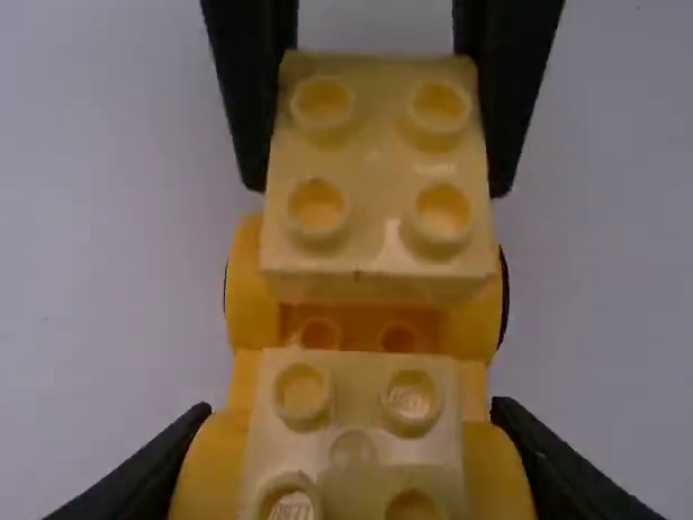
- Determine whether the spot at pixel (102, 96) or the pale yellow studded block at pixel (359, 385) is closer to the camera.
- The pale yellow studded block at pixel (359, 385).
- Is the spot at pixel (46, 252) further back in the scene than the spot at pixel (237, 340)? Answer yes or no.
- Yes.
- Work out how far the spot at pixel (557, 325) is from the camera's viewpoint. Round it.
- Approx. 0.11 meters.
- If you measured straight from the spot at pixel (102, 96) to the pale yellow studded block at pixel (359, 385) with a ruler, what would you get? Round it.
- Approx. 0.17 meters.
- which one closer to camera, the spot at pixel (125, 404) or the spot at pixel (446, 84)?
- The spot at pixel (446, 84).
